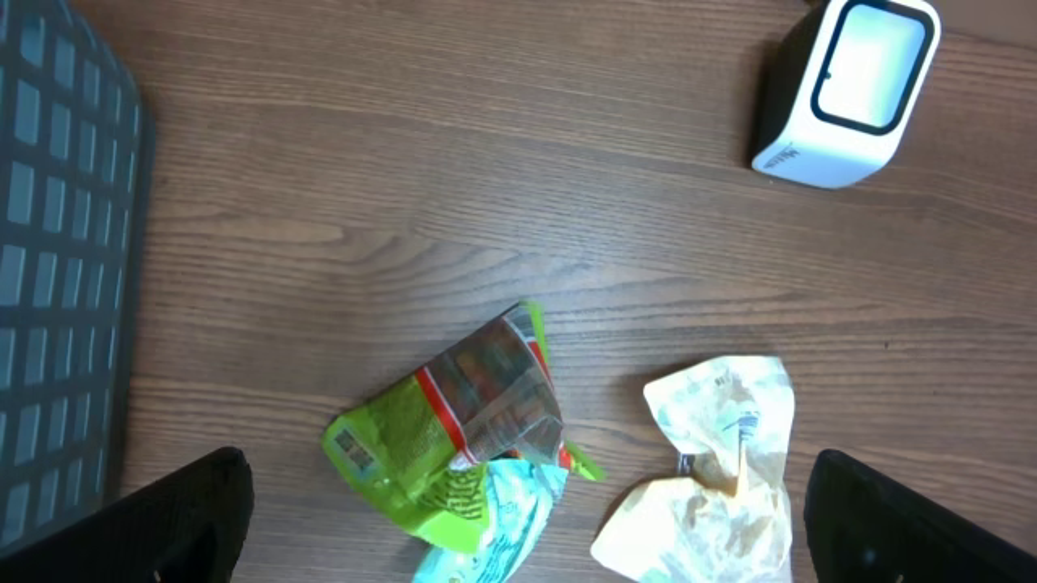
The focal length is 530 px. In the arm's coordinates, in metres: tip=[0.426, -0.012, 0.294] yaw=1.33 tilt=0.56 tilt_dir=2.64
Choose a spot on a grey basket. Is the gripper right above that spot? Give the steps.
Grey basket: pixel (76, 128)
Where the gripper would land: (455, 375)
Gap right in the image ≈ -0.203 m
Gap up in the image ≈ 0.132 m
Image right, in the arm's axes = (cos(yaw), sin(yaw)) = (cos(1.33), sin(1.33)) = (0.238, 0.971)
Image up, in the arm's axes = (-sin(yaw), cos(yaw)) = (-0.971, 0.238)
Move = gap right × image right + gap up × image up = -0.203 × (0.238, 0.971) + 0.132 × (-0.971, 0.238) = (-0.176, -0.166) m
Target = tip + move = (0.426, -0.012) + (-0.176, -0.166) = (0.250, -0.178) m
Distance to move = √((-0.176)² + (-0.166)²) = 0.242 m
Lined up (within 0.02 m)? 0.242 ≥ 0.02, so no
